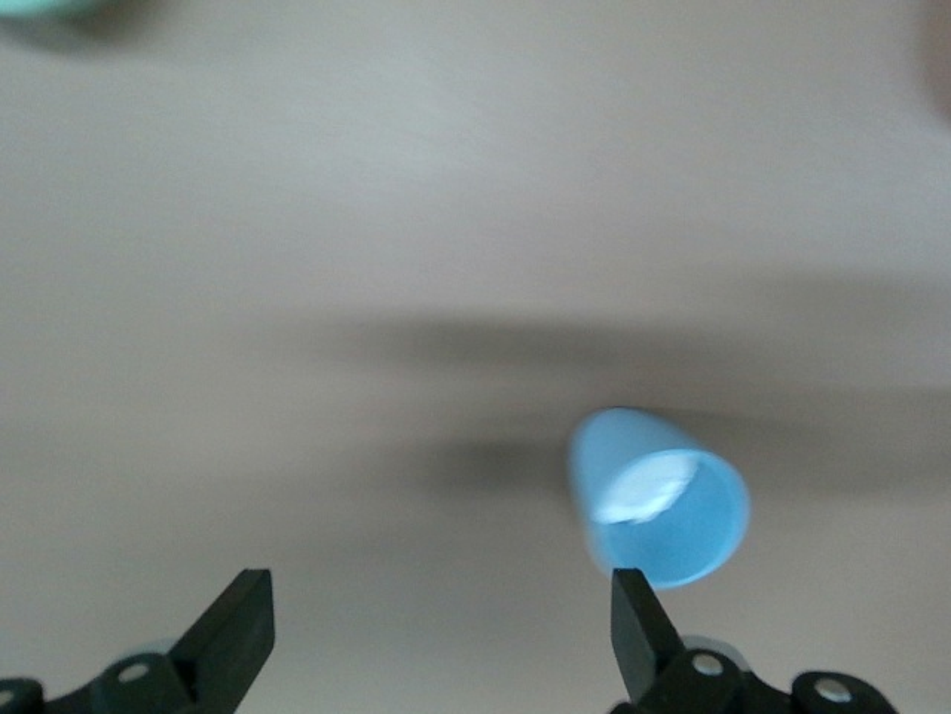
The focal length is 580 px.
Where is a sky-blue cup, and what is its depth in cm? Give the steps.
Position in the image: (661, 505)
Edge pixels: (637, 411), (687, 584)
Size in the image = √((687 - 637)² + (584 - 411)²) = 180 px
Real size ≈ 10.3 cm
Depth = focal length × real size / size in the image = 580 × 10.3 / 180 = 33.2 cm
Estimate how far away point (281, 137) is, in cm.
33.2
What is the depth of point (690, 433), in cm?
39.1
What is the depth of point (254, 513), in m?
0.39
